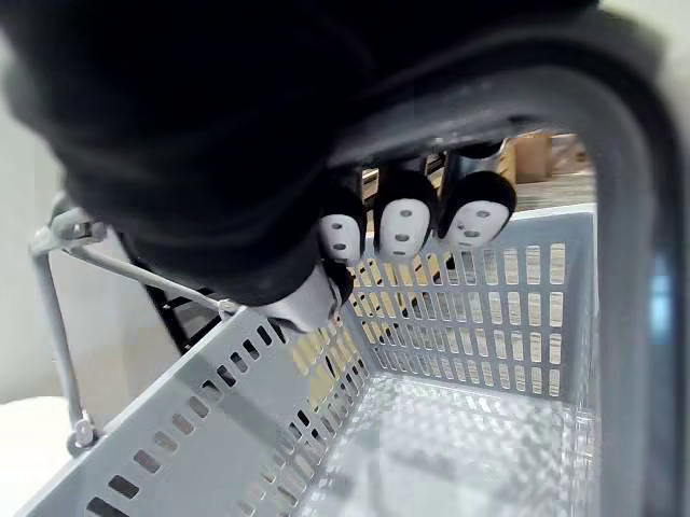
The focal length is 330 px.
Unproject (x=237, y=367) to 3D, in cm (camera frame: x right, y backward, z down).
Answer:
(-8.5, -27.7, 8.4)

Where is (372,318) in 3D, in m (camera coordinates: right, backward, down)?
(0.037, -0.335, 0.050)

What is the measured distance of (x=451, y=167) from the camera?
93mm

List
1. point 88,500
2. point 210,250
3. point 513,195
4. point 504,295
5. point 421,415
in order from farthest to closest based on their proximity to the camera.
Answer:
point 421,415 → point 504,295 → point 88,500 → point 513,195 → point 210,250

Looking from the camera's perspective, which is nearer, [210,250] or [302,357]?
[210,250]

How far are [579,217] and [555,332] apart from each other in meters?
0.092

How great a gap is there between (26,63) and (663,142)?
0.081 meters

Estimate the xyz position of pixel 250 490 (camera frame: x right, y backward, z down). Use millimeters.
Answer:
(-74, -278, 190)

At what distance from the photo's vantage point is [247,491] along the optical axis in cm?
27.4

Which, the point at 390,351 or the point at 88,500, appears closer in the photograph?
the point at 88,500

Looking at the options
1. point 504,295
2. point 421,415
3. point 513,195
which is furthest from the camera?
point 421,415

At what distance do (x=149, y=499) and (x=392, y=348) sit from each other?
0.242 m

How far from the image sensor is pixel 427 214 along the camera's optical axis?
0.092 metres

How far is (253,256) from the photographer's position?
0.069 metres

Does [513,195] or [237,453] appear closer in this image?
[513,195]

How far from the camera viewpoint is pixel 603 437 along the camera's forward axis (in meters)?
0.054

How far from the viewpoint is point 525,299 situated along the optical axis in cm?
25.0

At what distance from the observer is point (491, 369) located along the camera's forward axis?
311 mm

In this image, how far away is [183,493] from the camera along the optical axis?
9.07 inches

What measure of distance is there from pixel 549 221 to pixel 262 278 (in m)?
0.223

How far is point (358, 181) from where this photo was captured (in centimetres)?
8.7

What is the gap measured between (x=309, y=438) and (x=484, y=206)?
323 millimetres

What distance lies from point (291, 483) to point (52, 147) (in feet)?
1.117
